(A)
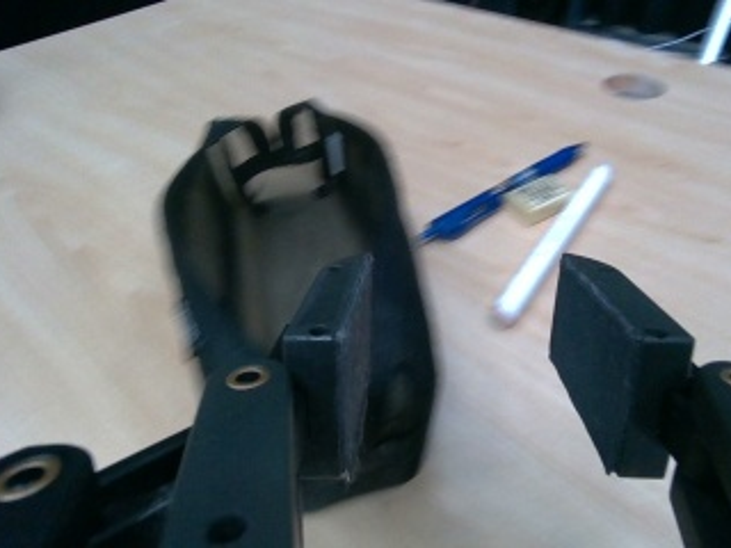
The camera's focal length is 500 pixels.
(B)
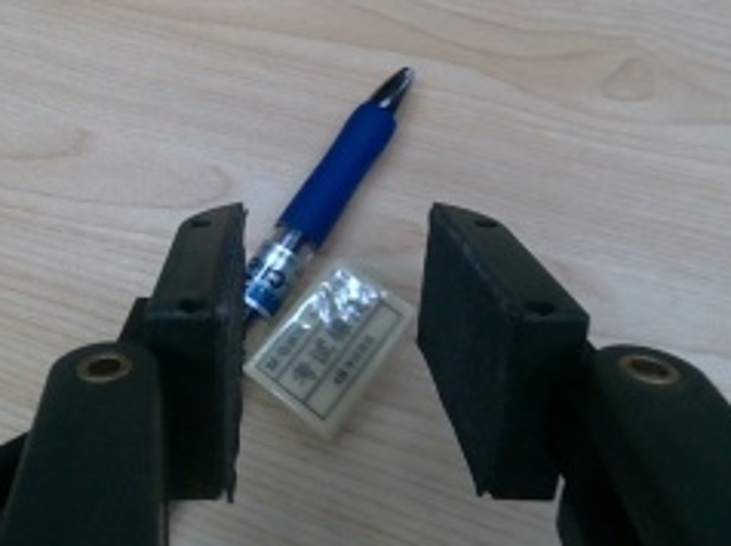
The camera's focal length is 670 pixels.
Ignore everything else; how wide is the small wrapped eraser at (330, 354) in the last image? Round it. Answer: Approx. 2 centimetres
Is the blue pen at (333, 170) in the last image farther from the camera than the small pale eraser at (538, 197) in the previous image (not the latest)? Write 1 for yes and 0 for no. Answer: 0
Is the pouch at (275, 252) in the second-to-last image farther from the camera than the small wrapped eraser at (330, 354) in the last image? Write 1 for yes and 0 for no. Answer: 1
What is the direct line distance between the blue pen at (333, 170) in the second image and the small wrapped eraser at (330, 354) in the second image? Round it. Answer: Approx. 4 centimetres
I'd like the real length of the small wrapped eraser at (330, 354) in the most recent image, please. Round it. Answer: Approx. 3 centimetres
